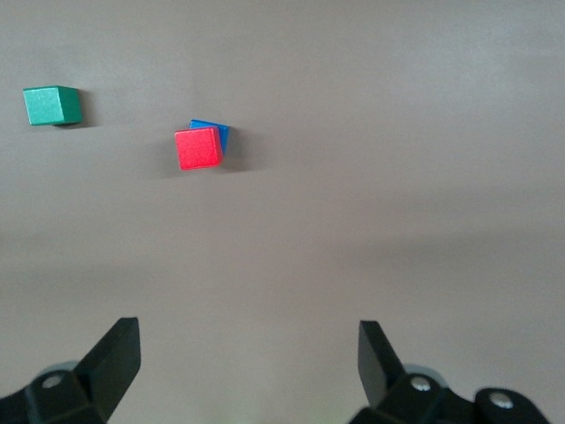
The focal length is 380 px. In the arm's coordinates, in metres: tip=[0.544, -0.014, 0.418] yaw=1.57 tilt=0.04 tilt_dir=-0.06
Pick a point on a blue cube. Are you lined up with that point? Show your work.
Blue cube: at (225, 137)
Going straight down, the gripper lands at: (268, 189)
Gap right in the picture ≈ -0.059 m
Gap up in the picture ≈ 0.081 m
Picture right, in the arm's axes = (cos(yaw), sin(yaw)) = (cos(1.57), sin(1.57)) = (0.001, 1.000)
Picture up, in the arm's axes = (-sin(yaw), cos(yaw)) = (-1.000, 0.001)
Move = gap right × picture right + gap up × picture up = -0.059 × (0.001, 1.000) + 0.081 × (-1.000, 0.001) = (-0.081, -0.059) m
New position = tip + move = (0.544, -0.014) + (-0.081, -0.059) = (0.463, -0.073) m
Length of the move = √((-0.081)² + (-0.059)²) = 0.100 m
Lined up (within 0.02 m)? 0.100 ≥ 0.02, so no
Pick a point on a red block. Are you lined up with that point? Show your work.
Red block: at (199, 149)
Going straight down, the gripper lands at: (268, 189)
Gap right in the picture ≈ -0.085 m
Gap up in the picture ≈ 0.068 m
Picture right, in the arm's axes = (cos(yaw), sin(yaw)) = (cos(1.57), sin(1.57)) = (0.001, 1.000)
Picture up, in the arm's axes = (-sin(yaw), cos(yaw)) = (-1.000, 0.001)
Move = gap right × picture right + gap up × picture up = -0.085 × (0.001, 1.000) + 0.068 × (-1.000, 0.001) = (-0.068, -0.085) m
New position = tip + move = (0.544, -0.014) + (-0.068, -0.085) = (0.476, -0.099) m
Length of the move = √((-0.068)² + (-0.085)²) = 0.109 m
Lined up (within 0.02 m)? 0.109 ≥ 0.02, so no
